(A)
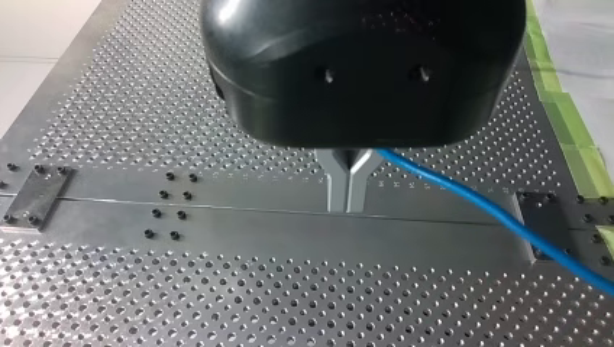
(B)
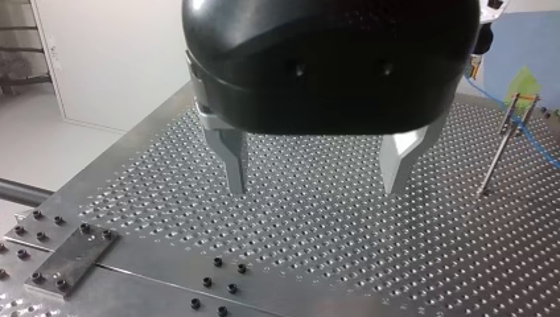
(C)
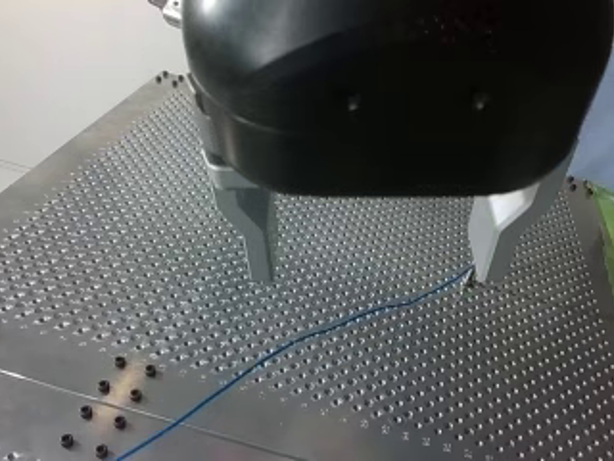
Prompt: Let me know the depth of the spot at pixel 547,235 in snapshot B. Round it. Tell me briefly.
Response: Maybe 57 centimetres.

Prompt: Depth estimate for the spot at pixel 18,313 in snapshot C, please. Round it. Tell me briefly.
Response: Close to 58 centimetres.

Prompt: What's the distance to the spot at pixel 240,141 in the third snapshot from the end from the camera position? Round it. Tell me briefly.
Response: 62 centimetres from the camera.

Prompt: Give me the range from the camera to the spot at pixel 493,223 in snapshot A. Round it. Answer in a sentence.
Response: The spot at pixel 493,223 in snapshot A sits about 54 centimetres away.

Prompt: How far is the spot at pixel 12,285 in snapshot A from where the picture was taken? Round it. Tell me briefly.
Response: Around 48 centimetres.

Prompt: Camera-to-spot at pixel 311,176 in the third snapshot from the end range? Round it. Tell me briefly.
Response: Roughly 58 centimetres from the viewpoint.

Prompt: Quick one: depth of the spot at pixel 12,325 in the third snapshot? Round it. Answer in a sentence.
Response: Its depth is about 57 centimetres.

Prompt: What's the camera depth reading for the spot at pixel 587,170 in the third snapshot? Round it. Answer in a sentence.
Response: It's roughly 121 centimetres from the lens.

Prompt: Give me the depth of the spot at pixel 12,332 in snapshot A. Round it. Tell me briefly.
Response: Roughly 44 centimetres.

